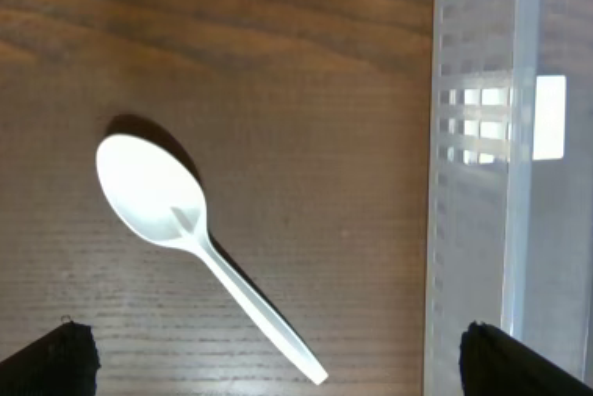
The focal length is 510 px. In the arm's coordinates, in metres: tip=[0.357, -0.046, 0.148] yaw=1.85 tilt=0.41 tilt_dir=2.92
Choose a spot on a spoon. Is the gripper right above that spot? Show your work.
Spoon: pixel (152, 191)
Spot straight below the gripper: (206, 210)
Offset right in the picture ≈ -0.025 m
Offset up in the picture ≈ 0.010 m
Picture right, in the arm's axes = (cos(yaw), sin(yaw)) = (cos(1.85), sin(1.85)) = (-0.276, 0.961)
Picture up, in the arm's axes = (-sin(yaw), cos(yaw)) = (-0.961, -0.276)
Move = offset right × picture right + offset up × picture up = -0.025 × (-0.276, 0.961) + 0.010 × (-0.961, -0.276) = (-0.003, -0.027) m
Target = tip + move = (0.357, -0.046) + (-0.003, -0.027) = (0.354, -0.073) m
Distance to move = √((-0.003)² + (-0.027)²) = 0.027 m
Lined up (within 0.02 m)? 0.027 ≥ 0.02, so no
